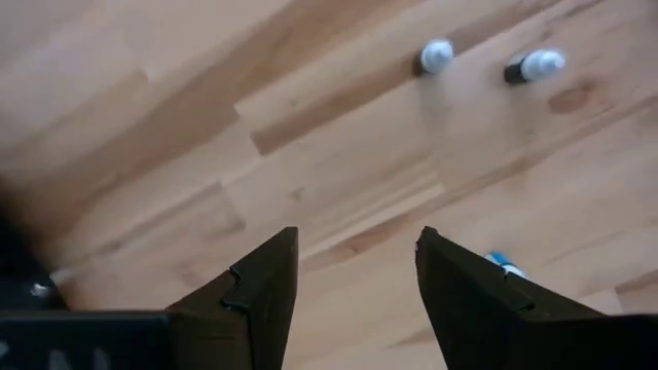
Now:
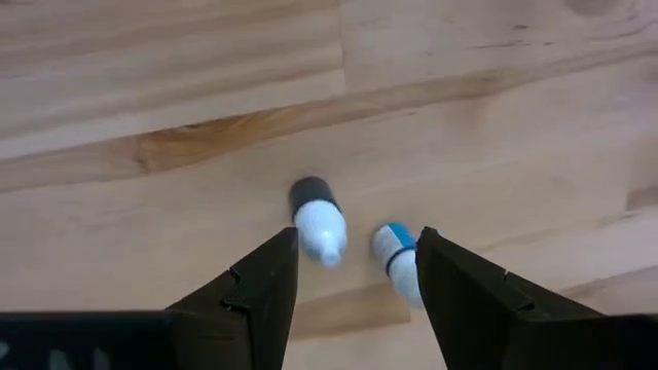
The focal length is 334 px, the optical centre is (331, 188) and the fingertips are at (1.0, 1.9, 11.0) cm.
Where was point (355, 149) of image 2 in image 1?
[455, 221]
